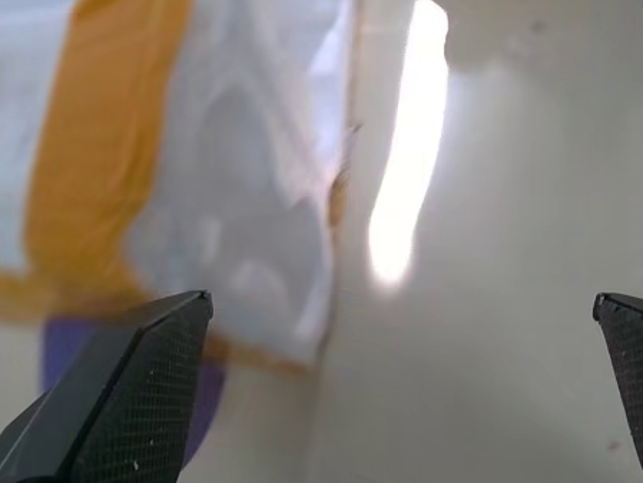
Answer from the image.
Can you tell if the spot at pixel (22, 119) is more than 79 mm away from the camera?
yes

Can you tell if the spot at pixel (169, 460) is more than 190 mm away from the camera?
no

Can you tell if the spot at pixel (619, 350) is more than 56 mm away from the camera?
yes

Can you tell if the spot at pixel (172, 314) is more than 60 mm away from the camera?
yes

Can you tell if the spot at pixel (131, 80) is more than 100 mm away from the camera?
yes

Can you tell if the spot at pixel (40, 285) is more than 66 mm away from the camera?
yes

